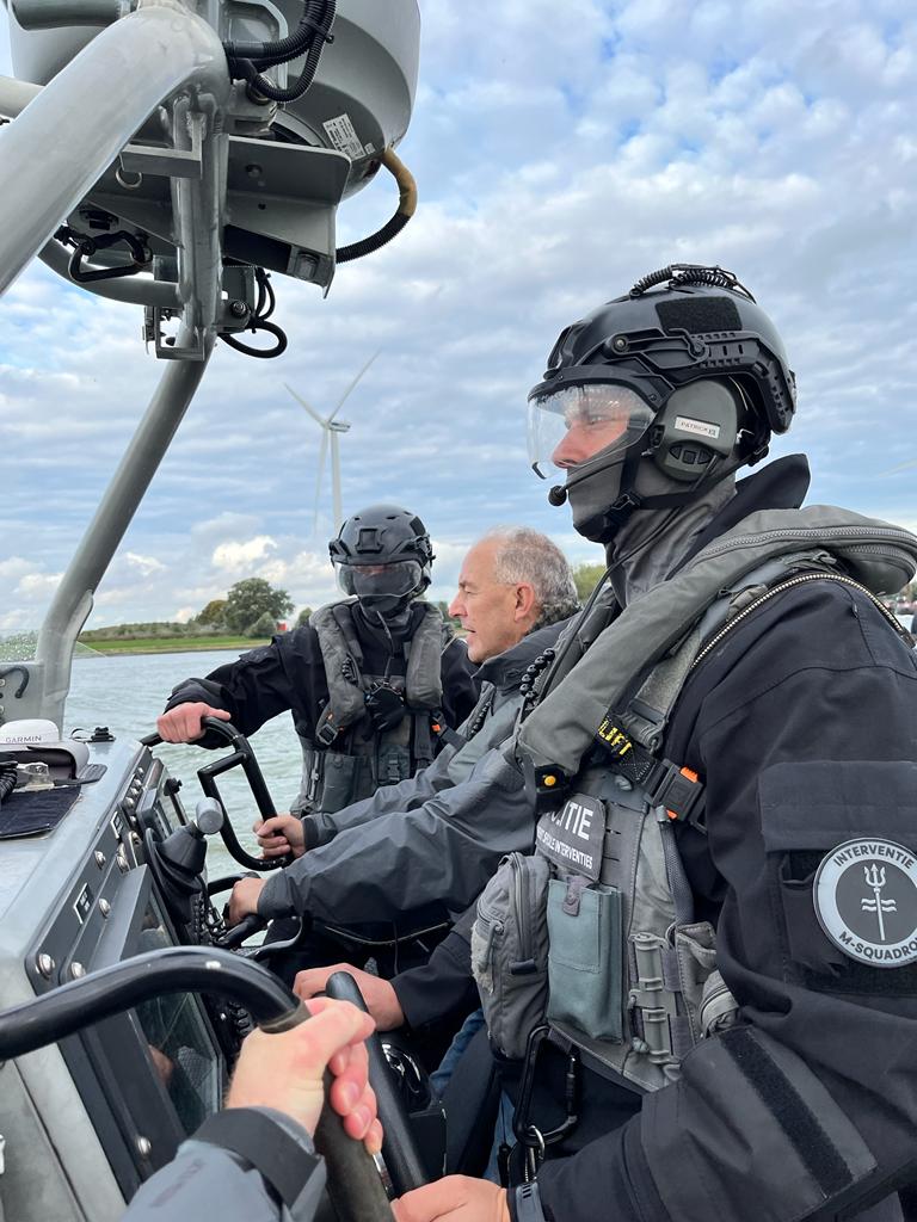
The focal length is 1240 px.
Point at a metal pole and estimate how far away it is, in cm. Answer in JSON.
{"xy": [111, 529], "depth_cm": 227.1}
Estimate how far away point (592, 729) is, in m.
1.240
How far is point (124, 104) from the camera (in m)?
1.013
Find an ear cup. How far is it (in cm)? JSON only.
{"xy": [696, 429], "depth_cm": 135.7}
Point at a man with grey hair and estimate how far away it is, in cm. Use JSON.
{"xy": [450, 791], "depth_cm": 179.1}
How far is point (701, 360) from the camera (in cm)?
135.4
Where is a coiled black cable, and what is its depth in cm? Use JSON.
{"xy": [690, 278], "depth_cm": 145.0}
